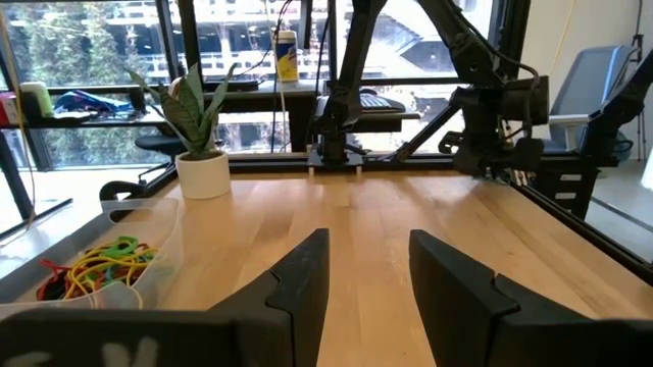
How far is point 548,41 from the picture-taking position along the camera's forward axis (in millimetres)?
2330

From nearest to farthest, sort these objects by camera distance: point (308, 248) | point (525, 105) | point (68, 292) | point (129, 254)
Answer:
point (308, 248) < point (68, 292) < point (129, 254) < point (525, 105)

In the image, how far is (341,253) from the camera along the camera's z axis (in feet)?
1.437

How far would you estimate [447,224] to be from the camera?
0.505 meters

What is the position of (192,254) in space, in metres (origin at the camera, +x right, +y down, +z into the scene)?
(-0.184, 0.090, 0.442)

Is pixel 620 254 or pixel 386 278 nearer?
pixel 386 278

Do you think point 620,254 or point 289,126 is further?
point 289,126

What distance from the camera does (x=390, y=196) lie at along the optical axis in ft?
2.019

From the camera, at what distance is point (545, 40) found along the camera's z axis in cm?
232.8

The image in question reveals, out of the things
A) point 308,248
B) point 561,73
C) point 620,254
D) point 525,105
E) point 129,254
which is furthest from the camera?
point 561,73

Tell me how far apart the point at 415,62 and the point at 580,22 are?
1.137 metres

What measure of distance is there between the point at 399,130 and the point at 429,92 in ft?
5.903

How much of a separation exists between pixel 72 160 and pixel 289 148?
2.471 metres

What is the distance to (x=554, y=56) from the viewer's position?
7.762 ft

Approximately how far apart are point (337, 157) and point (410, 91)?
2149 mm

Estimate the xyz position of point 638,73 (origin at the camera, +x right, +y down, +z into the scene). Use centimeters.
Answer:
(61.2, -22.5, 65.0)

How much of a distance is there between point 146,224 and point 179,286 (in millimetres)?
198

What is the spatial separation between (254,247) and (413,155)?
1.581 feet

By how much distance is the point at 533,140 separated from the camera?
1.881ft

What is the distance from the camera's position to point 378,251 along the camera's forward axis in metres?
0.439

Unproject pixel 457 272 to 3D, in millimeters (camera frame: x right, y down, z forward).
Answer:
(29, 19, 74)

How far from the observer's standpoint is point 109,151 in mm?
2627

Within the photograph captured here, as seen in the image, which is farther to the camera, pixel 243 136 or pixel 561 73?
pixel 561 73
